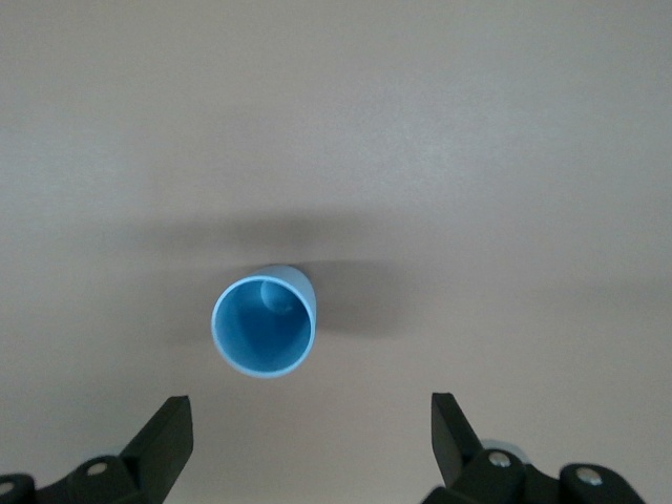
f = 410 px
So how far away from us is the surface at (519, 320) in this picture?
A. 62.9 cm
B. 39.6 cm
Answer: B
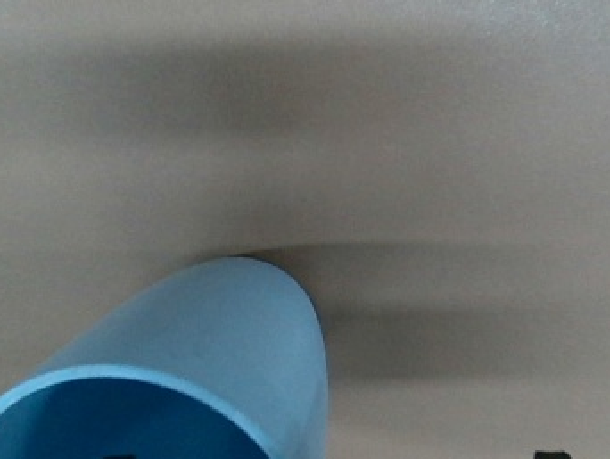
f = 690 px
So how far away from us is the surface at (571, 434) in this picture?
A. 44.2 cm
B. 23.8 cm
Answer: B
